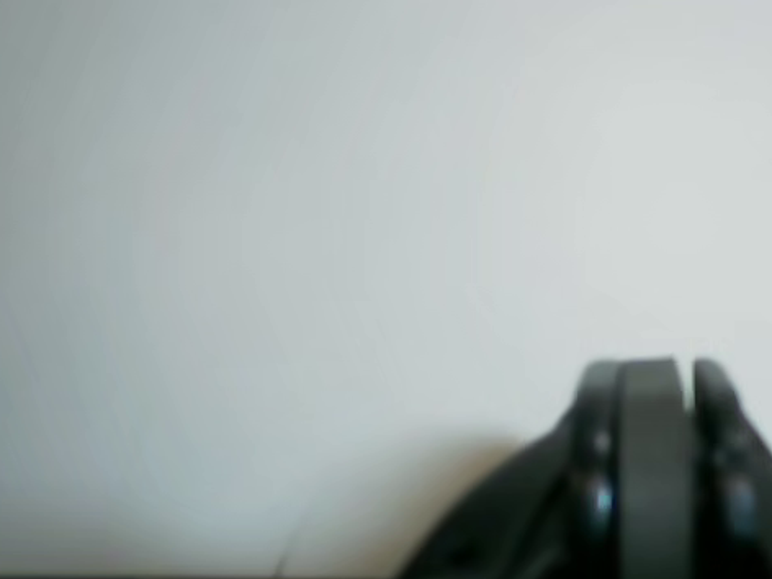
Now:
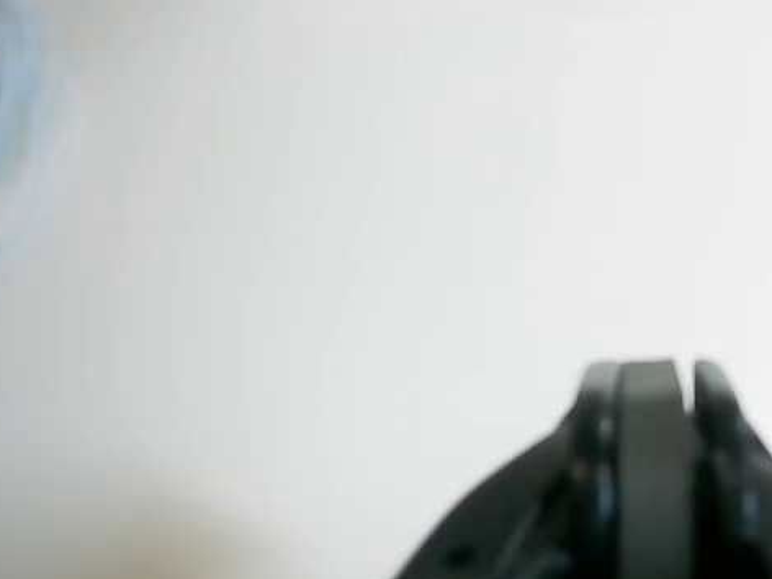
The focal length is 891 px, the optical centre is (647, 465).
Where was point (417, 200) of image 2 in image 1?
out of view
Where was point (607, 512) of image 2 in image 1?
on the gripper
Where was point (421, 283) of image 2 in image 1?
out of view
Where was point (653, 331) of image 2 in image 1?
out of view
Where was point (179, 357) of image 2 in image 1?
out of view
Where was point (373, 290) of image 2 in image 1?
out of view
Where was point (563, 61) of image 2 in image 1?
out of view
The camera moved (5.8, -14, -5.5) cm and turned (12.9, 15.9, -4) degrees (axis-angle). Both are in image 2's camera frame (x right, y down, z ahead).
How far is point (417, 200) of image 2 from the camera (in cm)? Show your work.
Match in image 1: out of view, so can't triangulate
Depth ≈ 26.9 cm
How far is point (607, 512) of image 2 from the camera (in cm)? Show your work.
Match in image 1: it moves with the camera, so can't triangulate
Depth ≈ 9.8 cm
